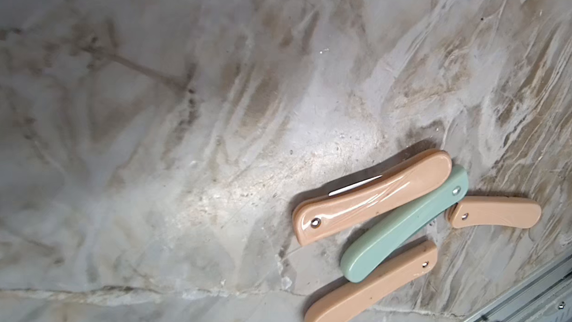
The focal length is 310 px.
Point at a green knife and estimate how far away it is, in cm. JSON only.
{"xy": [388, 234], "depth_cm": 18.5}
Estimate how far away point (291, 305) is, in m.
0.187
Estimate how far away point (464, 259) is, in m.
0.246
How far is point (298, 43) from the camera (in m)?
0.132
